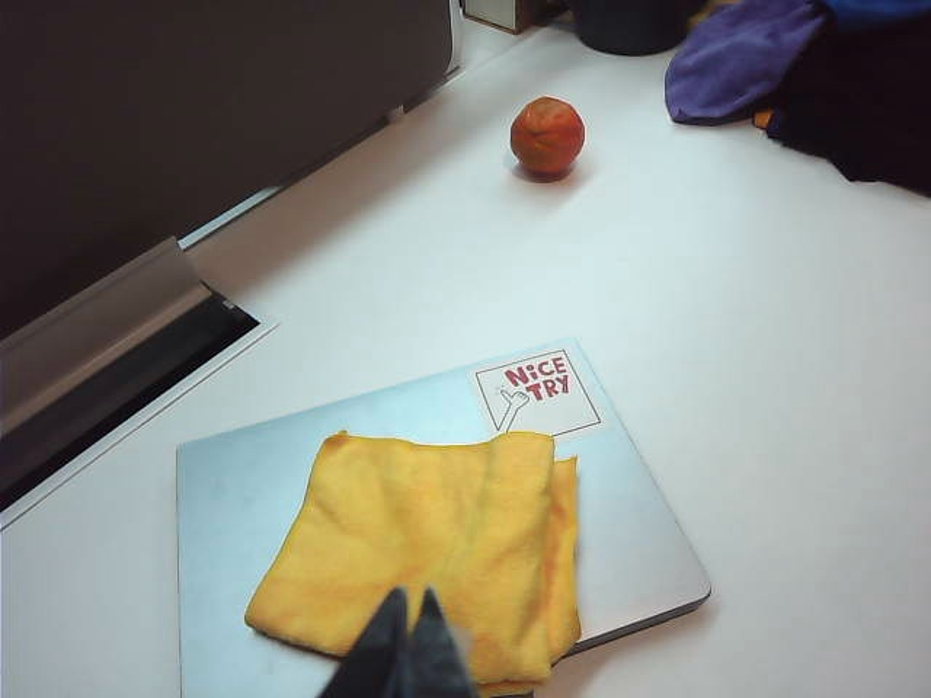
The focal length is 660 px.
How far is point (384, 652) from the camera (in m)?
0.082
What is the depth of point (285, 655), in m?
0.399
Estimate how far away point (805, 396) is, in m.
0.525
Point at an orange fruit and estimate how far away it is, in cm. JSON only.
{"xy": [547, 130], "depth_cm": 67.5}
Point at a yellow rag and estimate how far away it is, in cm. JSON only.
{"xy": [473, 522], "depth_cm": 40.4}
